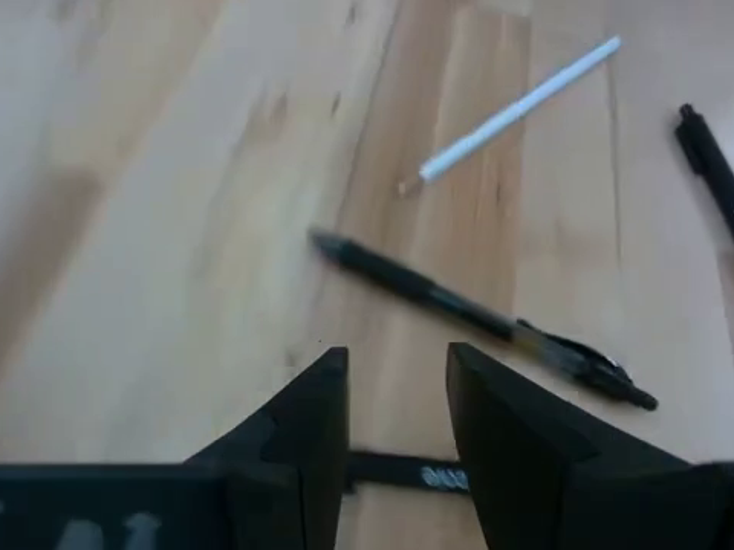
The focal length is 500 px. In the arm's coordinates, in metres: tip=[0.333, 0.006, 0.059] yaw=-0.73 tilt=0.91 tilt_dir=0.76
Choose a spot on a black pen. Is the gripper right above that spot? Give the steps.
Black pen: pixel (578, 359)
Going straight down, the gripper lands at: (362, 443)
Offset right in the picture: about 0.077 m
Offset up in the picture: about 0.028 m
Picture right, in the arm's axes = (cos(yaw), sin(yaw)) = (cos(-0.73), sin(-0.73)) = (0.745, -0.667)
Picture up, in the arm's axes = (-sin(yaw), cos(yaw)) = (0.667, 0.745)
Move = offset right * picture right + offset up * picture up = 0.077 * (0.745, -0.667) + 0.028 * (0.667, 0.745) = (0.076, -0.030) m
New position = tip + move = (0.333, 0.006) + (0.076, -0.030) = (0.409, -0.024) m
Distance to move = sqrt(0.076^2 + (-0.030)^2) = 0.082 m
Lined up (within 0.02 m)? 0.082 >= 0.02, so no
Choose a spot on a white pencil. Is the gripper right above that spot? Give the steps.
White pencil: pixel (462, 147)
Going straight down, the gripper lands at: (362, 443)
Offset right in the picture: about 0.048 m
Offset up in the picture: about 0.133 m
Picture right, in the arm's axes = (cos(yaw), sin(yaw)) = (cos(-0.73), sin(-0.73)) = (0.745, -0.667)
Picture up, in the arm's axes = (-sin(yaw), cos(yaw)) = (0.667, 0.745)
Move = offset right * picture right + offset up * picture up = 0.048 * (0.745, -0.667) + 0.133 * (0.667, 0.745) = (0.124, 0.067) m
New position = tip + move = (0.333, 0.006) + (0.124, 0.067) = (0.457, 0.073) m
Distance to move = sqrt(0.124^2 + 0.067^2) = 0.141 m
Lined up (within 0.02 m)? 0.141 >= 0.02, so no
